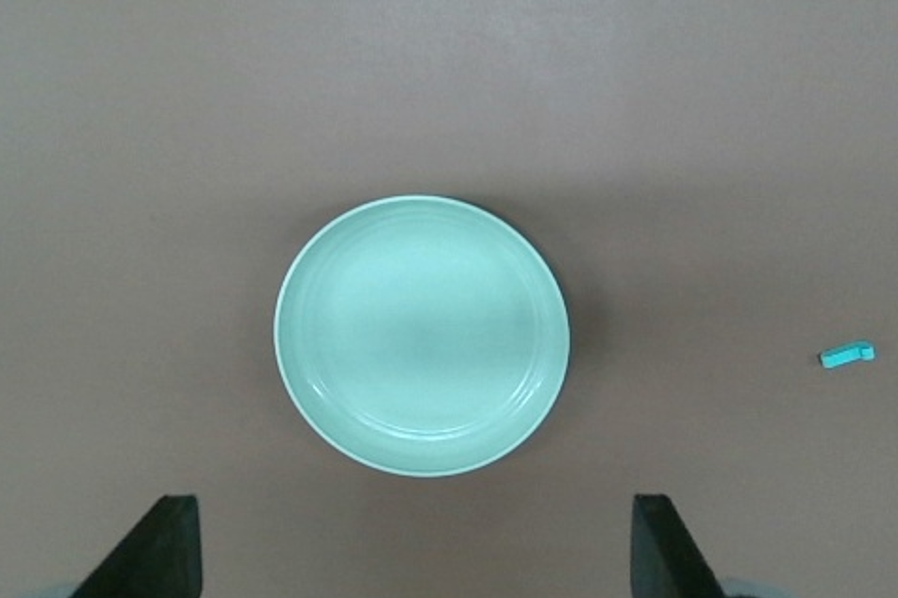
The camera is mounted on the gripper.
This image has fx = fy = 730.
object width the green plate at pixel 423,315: 19.7 cm
